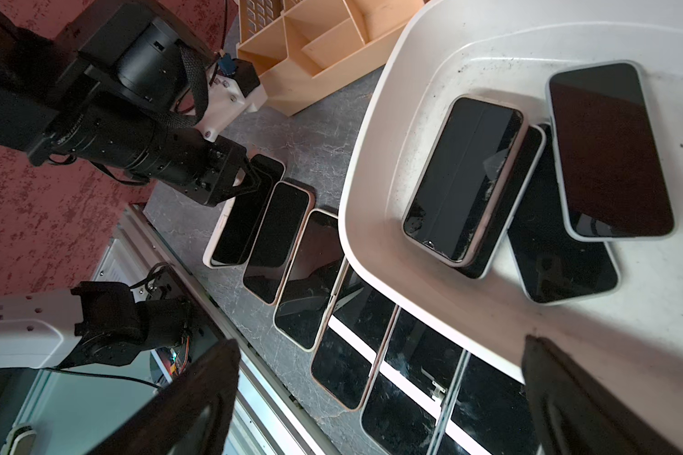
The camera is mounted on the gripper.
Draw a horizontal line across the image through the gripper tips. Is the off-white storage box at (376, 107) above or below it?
above
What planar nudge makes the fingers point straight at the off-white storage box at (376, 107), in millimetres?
left 3 mm and up 16 mm
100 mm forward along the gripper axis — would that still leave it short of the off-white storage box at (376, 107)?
yes
